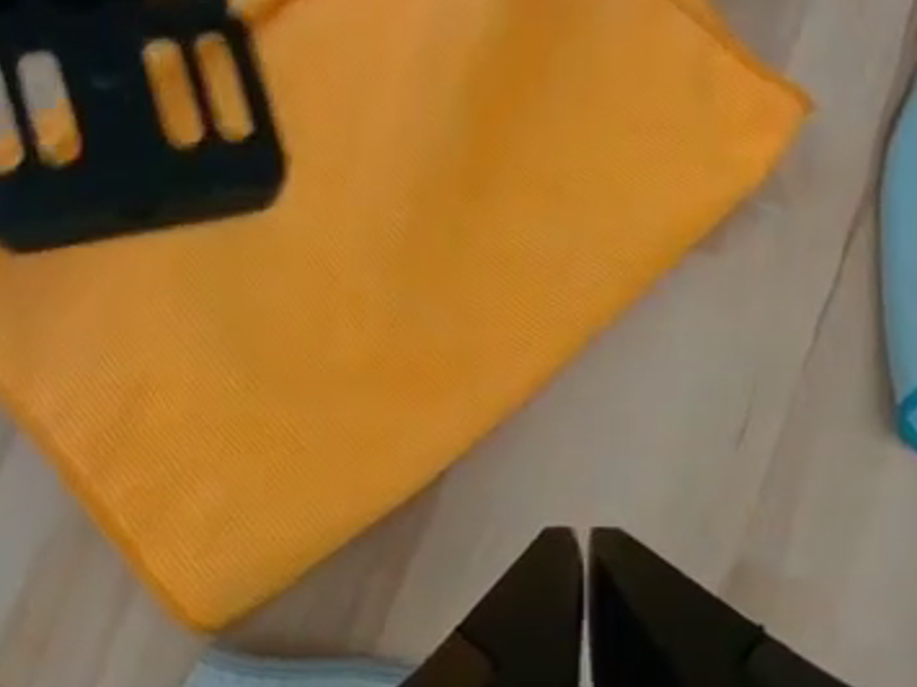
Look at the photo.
(1) What's the along-axis gap between the gripper tips and the orange-yellow towel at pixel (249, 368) (mm)? No need to be exact. Answer in JSON.
Solution: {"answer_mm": 183}
(2) Relative to the gripper, how far over to the left or right is the orange-yellow towel (mm)? No need to be exact. Answer in JSON. Use signs: + is left.
Solution: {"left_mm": 104}
